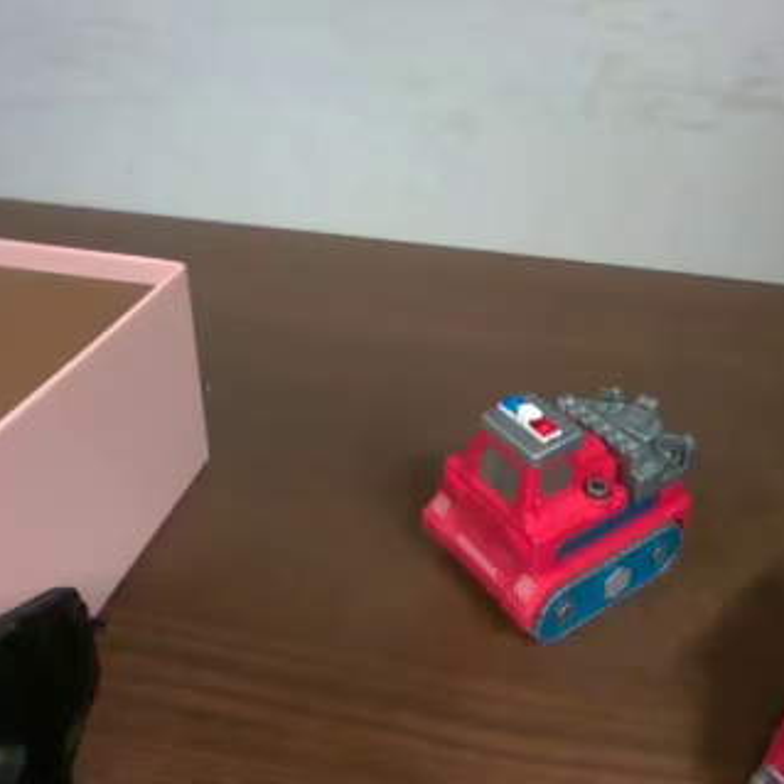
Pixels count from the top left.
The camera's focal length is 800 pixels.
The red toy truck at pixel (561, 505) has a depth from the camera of 11 in.
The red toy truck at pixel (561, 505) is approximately 4 in in width.
